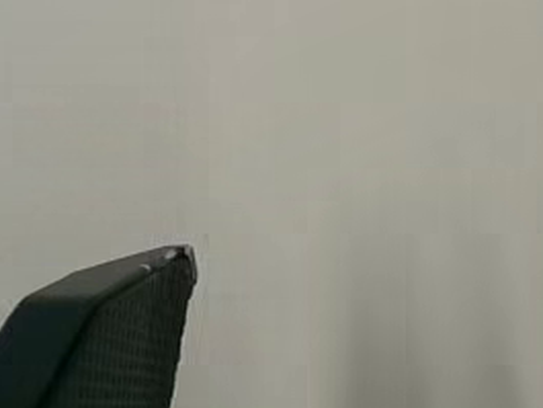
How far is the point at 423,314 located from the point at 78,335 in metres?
0.109

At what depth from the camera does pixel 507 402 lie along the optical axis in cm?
15.7

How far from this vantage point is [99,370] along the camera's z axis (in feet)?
0.246

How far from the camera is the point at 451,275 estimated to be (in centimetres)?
17.1

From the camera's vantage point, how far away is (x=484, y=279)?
0.553 ft

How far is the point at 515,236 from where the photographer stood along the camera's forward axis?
6.72 inches

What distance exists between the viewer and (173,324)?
9.9 centimetres

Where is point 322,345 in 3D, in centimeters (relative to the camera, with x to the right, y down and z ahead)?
(1.1, 3.0, 17.1)

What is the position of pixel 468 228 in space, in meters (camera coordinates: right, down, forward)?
(0.043, 0.006, 0.174)

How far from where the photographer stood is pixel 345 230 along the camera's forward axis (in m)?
0.180

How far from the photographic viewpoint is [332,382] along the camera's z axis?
0.167 m

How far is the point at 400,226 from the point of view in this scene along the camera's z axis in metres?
0.178

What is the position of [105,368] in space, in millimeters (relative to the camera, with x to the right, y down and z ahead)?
(-15, 15, 76)
